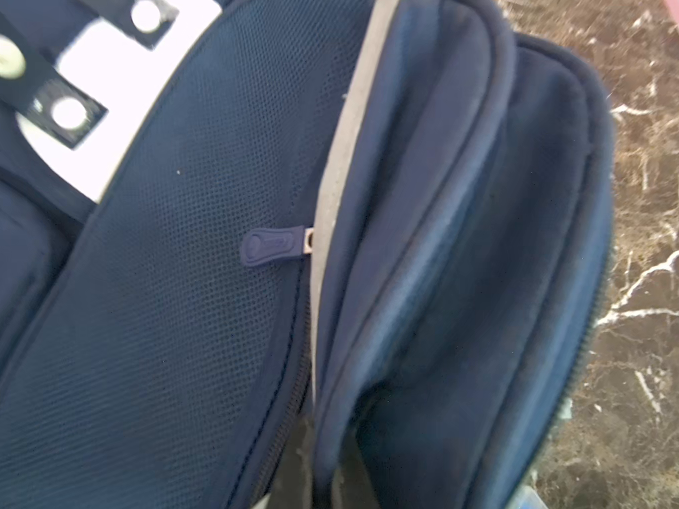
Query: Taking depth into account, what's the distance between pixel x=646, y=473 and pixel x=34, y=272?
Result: 473 mm
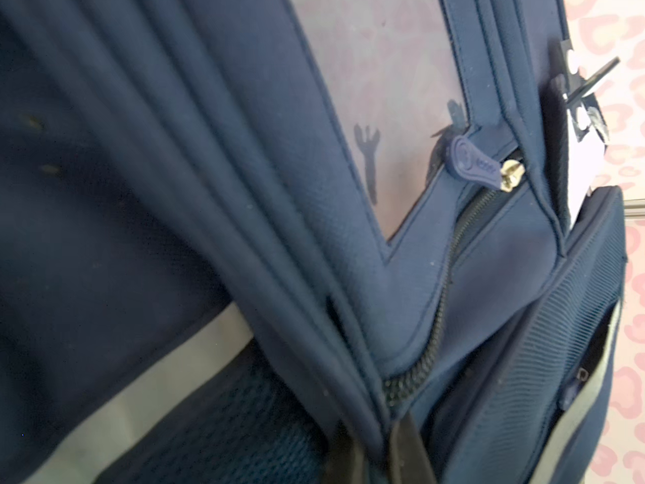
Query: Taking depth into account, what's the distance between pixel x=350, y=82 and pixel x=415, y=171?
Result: 30 mm
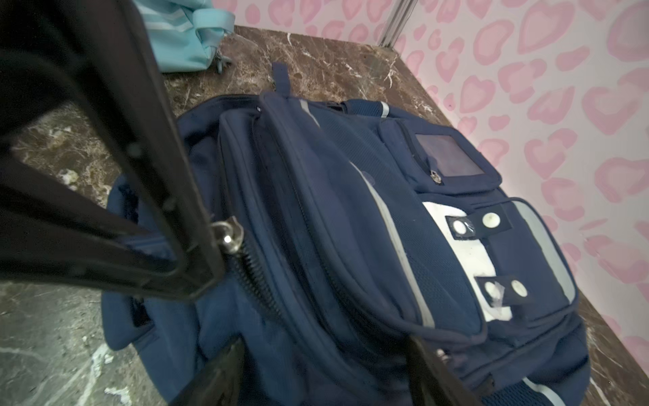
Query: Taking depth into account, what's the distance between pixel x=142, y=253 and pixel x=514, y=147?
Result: 597 mm
